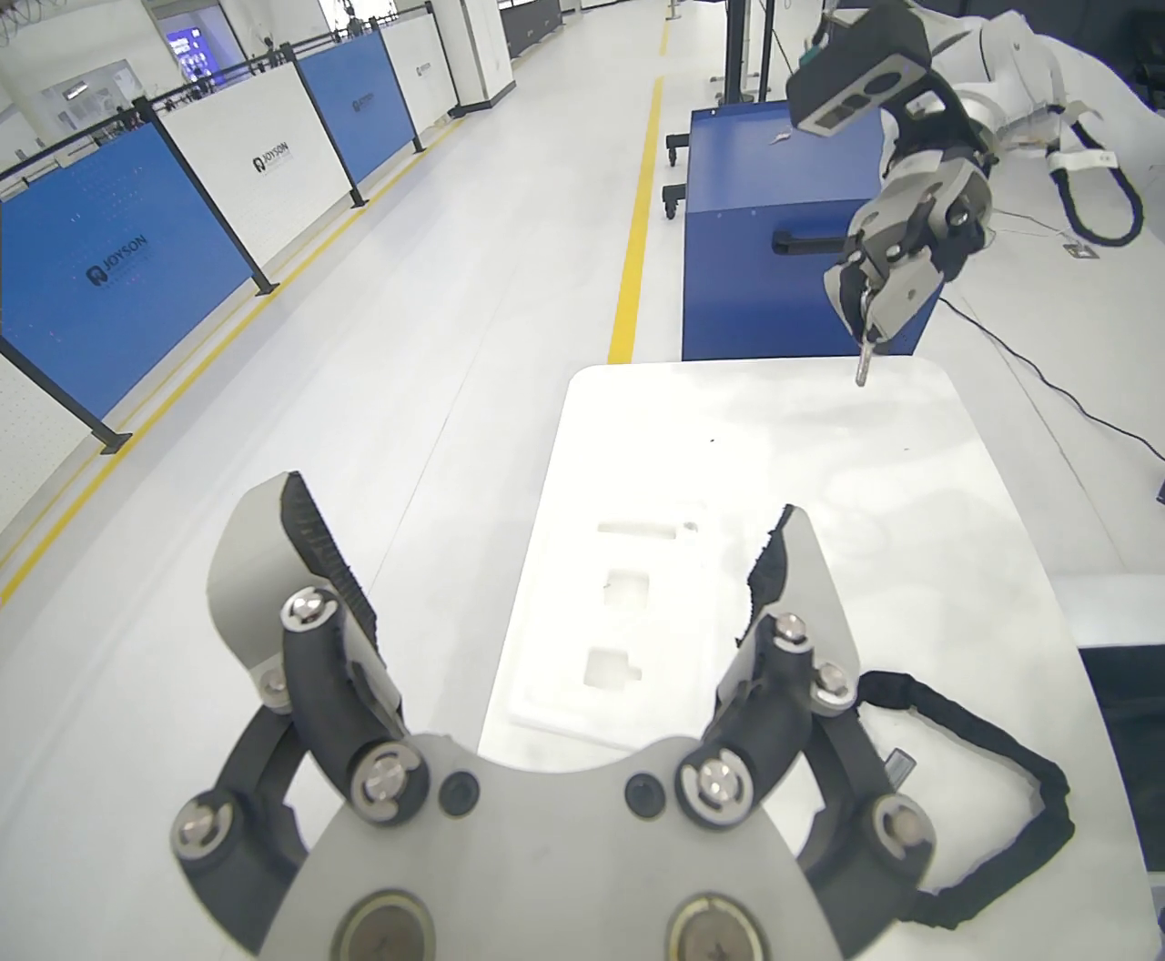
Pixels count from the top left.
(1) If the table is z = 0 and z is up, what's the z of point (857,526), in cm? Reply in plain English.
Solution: Its height is 0.0 cm.
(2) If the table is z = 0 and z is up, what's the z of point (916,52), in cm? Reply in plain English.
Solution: Its height is 45.0 cm.
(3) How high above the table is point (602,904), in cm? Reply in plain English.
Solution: It's 42.3 cm up.
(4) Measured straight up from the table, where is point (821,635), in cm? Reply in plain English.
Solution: Its height is 39.7 cm.
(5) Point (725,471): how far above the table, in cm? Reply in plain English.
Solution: Its height is 0.0 cm.
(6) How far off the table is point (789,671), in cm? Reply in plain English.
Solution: It's 40.4 cm up.
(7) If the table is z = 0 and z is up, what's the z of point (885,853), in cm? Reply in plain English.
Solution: It's 40.4 cm up.
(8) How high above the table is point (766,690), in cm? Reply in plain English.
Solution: It's 40.5 cm up.
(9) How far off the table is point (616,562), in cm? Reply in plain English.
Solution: It's 2.4 cm up.
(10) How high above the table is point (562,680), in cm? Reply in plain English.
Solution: It's 2.4 cm up.
